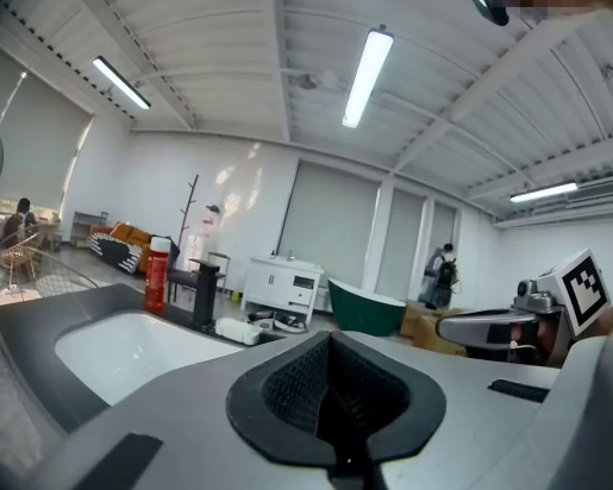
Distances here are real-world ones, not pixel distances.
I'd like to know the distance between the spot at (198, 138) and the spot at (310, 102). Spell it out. Eight feet
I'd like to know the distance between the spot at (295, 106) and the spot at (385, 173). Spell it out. Seven feet
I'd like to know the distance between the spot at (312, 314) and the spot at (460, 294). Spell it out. Ten feet
